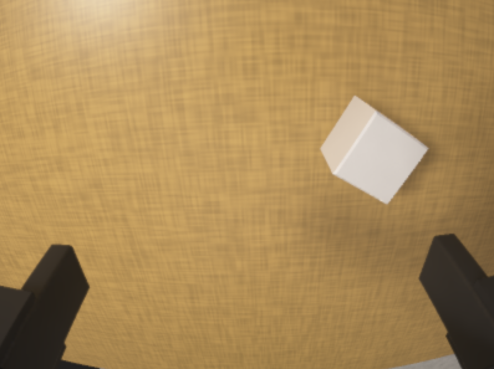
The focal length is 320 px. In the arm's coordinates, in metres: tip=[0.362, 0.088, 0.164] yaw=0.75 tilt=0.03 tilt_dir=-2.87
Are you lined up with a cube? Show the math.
Cube: pixel (371, 150)
Going straight down, the gripper lands at: (256, 127)
Offset right in the image ≈ 0.062 m
Offset up in the image ≈ -0.001 m
Image right, in the arm's axes = (cos(yaw), sin(yaw)) = (cos(0.75), sin(0.75)) = (0.732, 0.682)
Image up, in the arm's axes = (-sin(yaw), cos(yaw)) = (-0.682, 0.732)
Move = offset right × image right + offset up × image up = 0.062 × (0.732, 0.682) + (-0.001) × (-0.682, 0.732) = (0.046, 0.042) m
New position = tip + move = (0.362, 0.088) + (0.046, 0.042) = (0.408, 0.130) m
Distance to move = √(0.046² + 0.042²) = 0.062 m
Lined up (within 0.02 m)? 0.062 ≥ 0.02, so no
